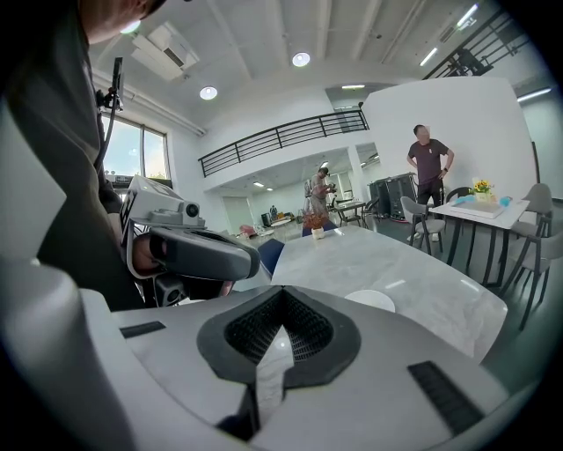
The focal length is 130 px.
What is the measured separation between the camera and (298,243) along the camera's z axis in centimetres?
103.7

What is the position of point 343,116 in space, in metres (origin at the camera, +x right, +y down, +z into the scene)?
(2.089, -3.569, 3.660)

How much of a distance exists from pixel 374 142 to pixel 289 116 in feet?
9.577

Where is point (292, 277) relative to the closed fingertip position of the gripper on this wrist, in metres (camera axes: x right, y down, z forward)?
(0.052, 0.206, 0.476)

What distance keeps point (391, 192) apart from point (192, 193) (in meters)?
5.779

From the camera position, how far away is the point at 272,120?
3.908 m

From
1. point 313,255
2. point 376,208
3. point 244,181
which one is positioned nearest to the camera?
point 313,255

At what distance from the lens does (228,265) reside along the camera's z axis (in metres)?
0.089

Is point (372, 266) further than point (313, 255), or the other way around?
point (313, 255)

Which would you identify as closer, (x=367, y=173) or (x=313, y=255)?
(x=313, y=255)

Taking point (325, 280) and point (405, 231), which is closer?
point (325, 280)

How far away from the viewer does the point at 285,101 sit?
3.747 metres

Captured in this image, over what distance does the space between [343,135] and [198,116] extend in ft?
18.604

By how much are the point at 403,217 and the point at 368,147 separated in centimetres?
304.7

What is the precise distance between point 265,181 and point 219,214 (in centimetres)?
238.1

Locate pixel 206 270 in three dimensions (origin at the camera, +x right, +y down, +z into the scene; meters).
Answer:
(-0.055, 0.036, 0.085)

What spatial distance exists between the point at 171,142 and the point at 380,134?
21.095 ft

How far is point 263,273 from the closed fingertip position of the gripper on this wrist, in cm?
69.8

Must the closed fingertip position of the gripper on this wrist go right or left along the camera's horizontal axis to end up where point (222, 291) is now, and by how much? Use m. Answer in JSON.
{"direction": "left", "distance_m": 0.050}

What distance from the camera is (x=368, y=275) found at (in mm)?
426

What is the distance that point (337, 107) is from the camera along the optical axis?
13.432ft

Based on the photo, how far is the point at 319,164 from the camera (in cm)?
498.1

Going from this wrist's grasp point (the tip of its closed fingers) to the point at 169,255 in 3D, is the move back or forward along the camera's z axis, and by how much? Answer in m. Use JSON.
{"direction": "back", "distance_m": 0.027}

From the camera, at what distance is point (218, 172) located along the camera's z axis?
4313 millimetres

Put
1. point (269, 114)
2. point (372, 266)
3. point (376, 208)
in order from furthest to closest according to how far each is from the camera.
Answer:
point (269, 114)
point (376, 208)
point (372, 266)

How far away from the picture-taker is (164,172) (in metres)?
3.287

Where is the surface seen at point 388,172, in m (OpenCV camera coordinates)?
(3.132, -1.432, 3.213)
